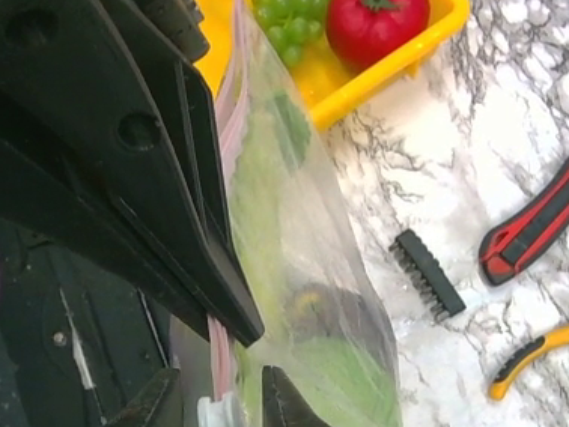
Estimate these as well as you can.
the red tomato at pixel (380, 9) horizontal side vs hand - right
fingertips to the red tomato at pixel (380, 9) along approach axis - 15 in
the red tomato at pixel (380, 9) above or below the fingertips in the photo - above
